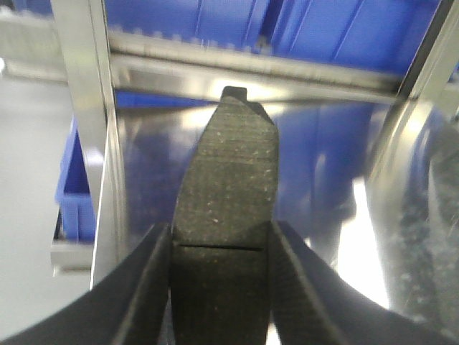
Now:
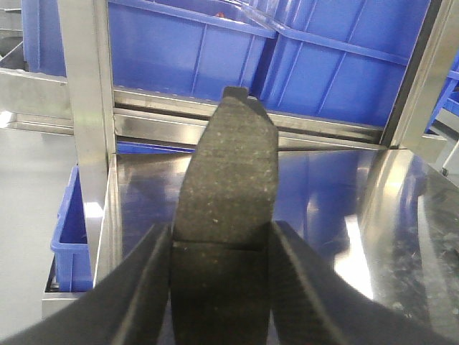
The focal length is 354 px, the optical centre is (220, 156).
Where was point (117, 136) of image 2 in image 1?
[115, 88]
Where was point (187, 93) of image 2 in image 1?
[190, 34]
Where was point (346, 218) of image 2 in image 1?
[355, 182]
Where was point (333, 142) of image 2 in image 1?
[347, 92]
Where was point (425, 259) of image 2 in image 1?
[437, 227]
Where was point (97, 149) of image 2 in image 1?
[94, 101]
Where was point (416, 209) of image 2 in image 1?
[430, 171]
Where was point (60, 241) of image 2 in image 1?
[64, 192]
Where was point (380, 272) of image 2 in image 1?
[389, 240]
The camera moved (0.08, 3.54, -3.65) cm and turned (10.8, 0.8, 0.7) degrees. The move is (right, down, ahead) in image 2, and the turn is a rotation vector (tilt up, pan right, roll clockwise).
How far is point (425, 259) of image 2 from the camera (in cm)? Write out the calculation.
Same point in image 1: (437, 227)
Lens distortion: small
With the camera's turn undone = (437, 227) rotated by (-10.8, -0.8, -0.7) degrees = (444, 296)
Parallax in y = 296 − 259 = 37 px
Pixels from centre = 296 − 156 = 140 px
Depth = (focal length × move down − pixels from centre × move ahead) / parallax = (354 × 3.54 − 140 × (-3.65)) / 37 = (1253.16 − (-511)) / 37 = 1764.16 / 37 = 47.7 cm
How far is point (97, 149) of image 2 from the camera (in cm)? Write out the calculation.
Same point in image 1: (94, 101)
Lens distortion: small
With the camera's turn undone = (94, 101) rotated by (-10.8, -0.8, -0.7) degrees = (90, 170)
Parallax in y = 170 − 149 = 21 px
Pixels from centre = 170 − 156 = 14 px
Depth = (focal length × move down − pixels from centre × move ahead) / parallax = (354 × 3.54 − 14 × (-3.65)) / 21 = (1253.16 − (-51.1)) / 21 = 1304.26 / 21 = 62.1 cm
